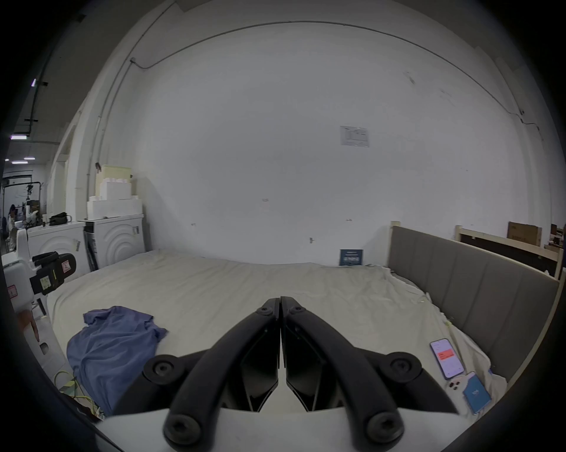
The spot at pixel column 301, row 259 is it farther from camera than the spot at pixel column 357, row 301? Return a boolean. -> True
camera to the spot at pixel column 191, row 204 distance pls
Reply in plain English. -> About 1.29 m.
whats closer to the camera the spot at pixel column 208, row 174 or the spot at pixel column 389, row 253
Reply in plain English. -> The spot at pixel column 389, row 253 is closer to the camera.
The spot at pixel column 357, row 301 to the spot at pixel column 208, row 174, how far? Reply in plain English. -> roughly 1.35 m
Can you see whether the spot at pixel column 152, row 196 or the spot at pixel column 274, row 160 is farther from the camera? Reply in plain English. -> Looks like the spot at pixel column 152, row 196.
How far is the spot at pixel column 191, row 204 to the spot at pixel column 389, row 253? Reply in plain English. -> They're about 1.60 m apart.
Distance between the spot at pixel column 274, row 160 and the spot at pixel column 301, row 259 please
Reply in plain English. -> About 0.76 m.
